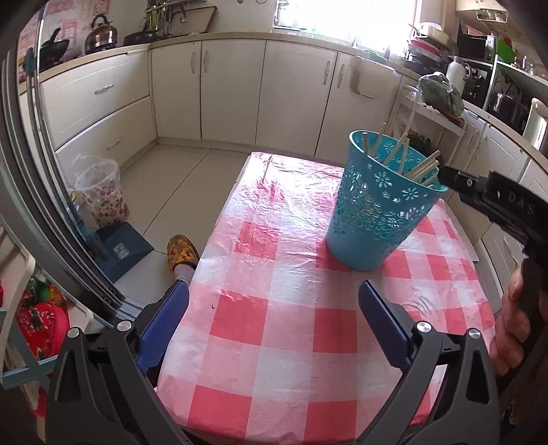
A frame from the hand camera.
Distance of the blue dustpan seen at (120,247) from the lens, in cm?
70.3 cm
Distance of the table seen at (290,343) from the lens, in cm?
19.7 cm
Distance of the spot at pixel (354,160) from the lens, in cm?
20.0 cm
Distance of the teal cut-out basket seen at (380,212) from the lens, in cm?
19.7 cm
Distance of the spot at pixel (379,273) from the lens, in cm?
27.6 cm
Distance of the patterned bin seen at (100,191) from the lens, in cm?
61.7 cm
